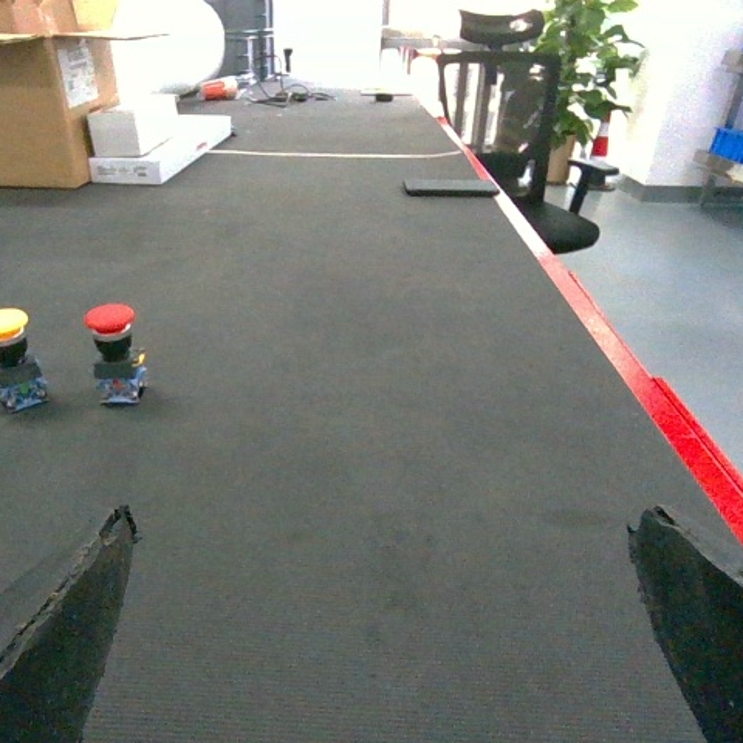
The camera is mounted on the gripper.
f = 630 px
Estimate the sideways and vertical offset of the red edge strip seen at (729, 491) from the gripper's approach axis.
Right 27.7 centimeters / down 21.7 centimeters
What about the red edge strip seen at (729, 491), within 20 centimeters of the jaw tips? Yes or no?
No
